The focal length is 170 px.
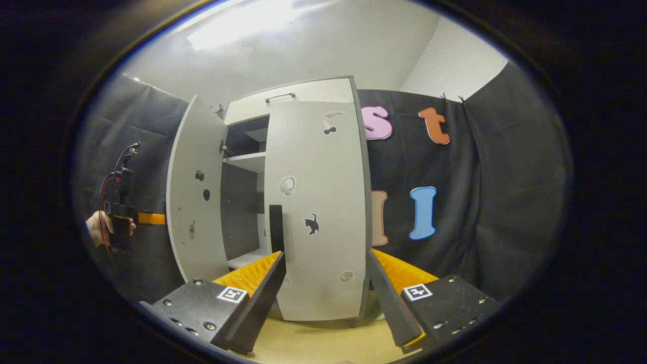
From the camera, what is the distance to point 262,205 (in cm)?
76.5

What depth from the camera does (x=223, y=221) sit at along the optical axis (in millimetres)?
505

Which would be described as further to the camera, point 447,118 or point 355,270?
point 447,118

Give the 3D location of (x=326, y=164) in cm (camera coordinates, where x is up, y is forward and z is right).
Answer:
(6.0, 39.7, 0.5)

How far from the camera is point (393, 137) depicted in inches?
29.86

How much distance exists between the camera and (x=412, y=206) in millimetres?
729

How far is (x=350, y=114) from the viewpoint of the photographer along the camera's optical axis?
1.377 feet

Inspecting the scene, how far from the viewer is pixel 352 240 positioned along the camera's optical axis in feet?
1.236

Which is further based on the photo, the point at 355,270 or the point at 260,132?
the point at 260,132

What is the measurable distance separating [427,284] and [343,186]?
33.7 cm

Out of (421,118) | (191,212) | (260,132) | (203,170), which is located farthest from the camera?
(421,118)

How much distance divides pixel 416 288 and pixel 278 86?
74.3 centimetres

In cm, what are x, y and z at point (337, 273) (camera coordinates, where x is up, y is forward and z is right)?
(-25.8, 36.4, 3.5)

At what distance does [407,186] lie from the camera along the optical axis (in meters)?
0.738

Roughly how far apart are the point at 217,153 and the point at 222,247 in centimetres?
38.7

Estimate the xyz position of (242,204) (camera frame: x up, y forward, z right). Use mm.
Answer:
(-93, 646, -359)

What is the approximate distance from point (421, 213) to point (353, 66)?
1.987 metres

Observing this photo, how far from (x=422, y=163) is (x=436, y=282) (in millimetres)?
826

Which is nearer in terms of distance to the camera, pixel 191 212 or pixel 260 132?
pixel 191 212

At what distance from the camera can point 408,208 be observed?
732 mm

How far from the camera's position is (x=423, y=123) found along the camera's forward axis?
74.0 centimetres

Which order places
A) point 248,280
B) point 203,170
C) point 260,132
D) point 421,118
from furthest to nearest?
point 421,118, point 260,132, point 203,170, point 248,280

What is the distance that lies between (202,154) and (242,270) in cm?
49.3
